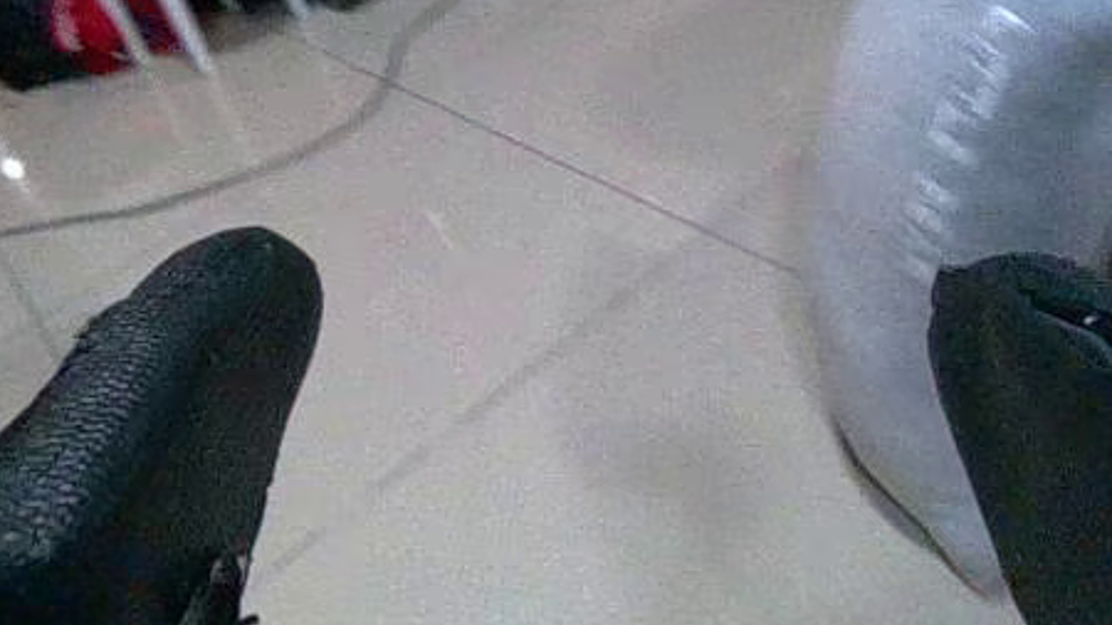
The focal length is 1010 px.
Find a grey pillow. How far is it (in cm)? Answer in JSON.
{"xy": [1009, 67], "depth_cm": 47.7}
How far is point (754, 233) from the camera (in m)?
0.98
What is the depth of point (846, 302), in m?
0.64
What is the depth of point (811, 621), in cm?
66.3
